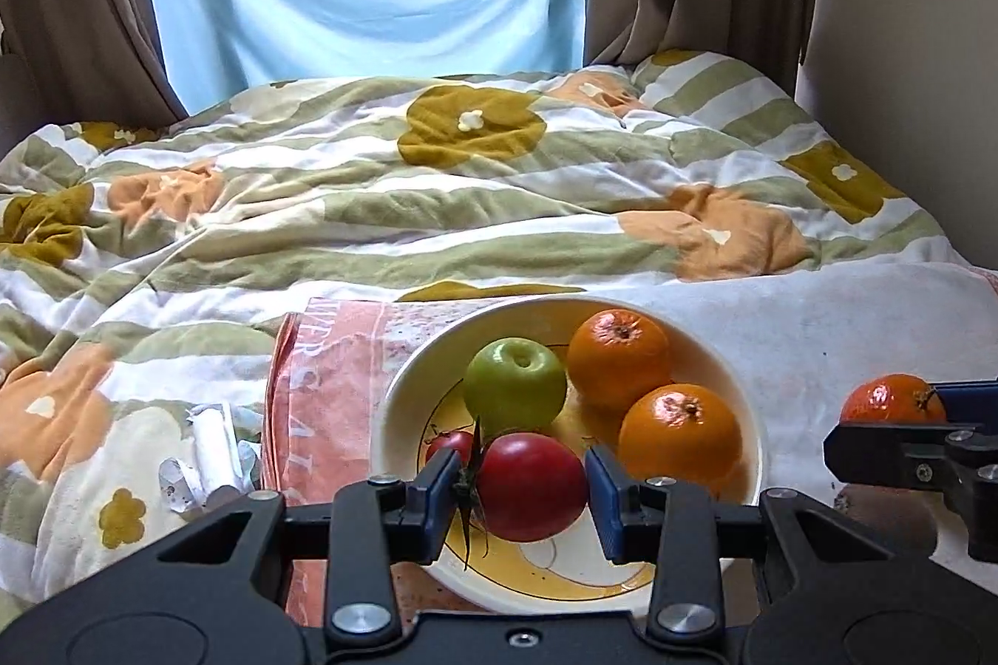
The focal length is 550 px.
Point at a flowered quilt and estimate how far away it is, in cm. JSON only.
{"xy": [383, 192], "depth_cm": 79.0}
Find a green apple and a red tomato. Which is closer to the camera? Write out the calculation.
Green apple: at (514, 383), depth: about 26.8 cm
Red tomato: at (534, 487), depth: about 13.5 cm
Comparison: 13.5 < 26.8
Closer to the camera: red tomato
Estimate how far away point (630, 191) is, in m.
0.81
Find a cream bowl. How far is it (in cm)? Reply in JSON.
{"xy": [398, 399], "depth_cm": 28.4}
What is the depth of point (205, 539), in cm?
8.1
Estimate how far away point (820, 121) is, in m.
1.27
